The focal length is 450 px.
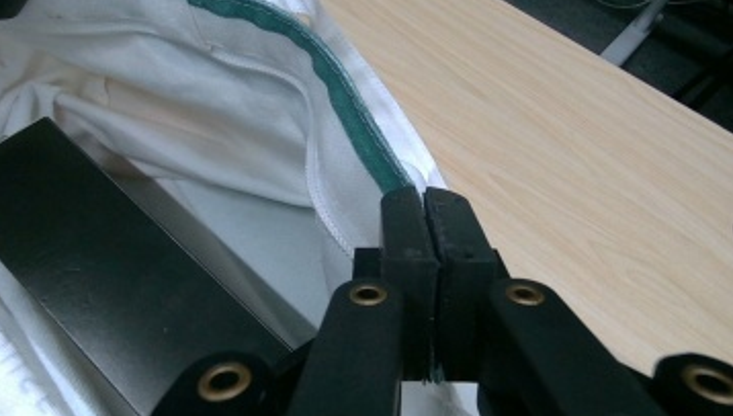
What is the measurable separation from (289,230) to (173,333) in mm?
95

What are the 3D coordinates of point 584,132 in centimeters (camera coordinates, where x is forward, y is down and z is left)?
(31.2, -5.5, -15.7)

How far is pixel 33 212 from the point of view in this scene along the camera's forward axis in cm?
18.0

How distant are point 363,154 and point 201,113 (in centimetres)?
10.3

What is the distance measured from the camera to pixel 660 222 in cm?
28.0

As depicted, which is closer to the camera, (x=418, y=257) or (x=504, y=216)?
(x=418, y=257)

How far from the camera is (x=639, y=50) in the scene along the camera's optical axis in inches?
53.33

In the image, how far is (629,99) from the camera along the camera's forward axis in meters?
0.334

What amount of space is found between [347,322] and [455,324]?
0.080 feet

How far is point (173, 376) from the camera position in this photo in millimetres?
156

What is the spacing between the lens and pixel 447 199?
110 millimetres

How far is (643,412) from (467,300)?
3.4 centimetres

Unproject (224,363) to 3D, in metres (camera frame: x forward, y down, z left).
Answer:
(0.062, 0.021, 0.019)

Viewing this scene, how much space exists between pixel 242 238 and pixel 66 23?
12.3 cm

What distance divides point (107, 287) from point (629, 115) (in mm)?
348

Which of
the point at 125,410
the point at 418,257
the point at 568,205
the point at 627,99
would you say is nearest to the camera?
the point at 418,257

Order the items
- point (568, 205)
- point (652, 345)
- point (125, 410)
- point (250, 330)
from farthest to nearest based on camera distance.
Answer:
1. point (568, 205)
2. point (652, 345)
3. point (125, 410)
4. point (250, 330)

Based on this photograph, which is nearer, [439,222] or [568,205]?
[439,222]

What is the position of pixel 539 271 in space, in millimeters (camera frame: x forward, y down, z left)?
(252, 36, -99)

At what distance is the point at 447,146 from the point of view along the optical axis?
0.291 m

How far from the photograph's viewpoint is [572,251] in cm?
26.2

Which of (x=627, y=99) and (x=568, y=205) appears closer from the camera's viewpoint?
(x=568, y=205)

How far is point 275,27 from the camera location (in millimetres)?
160
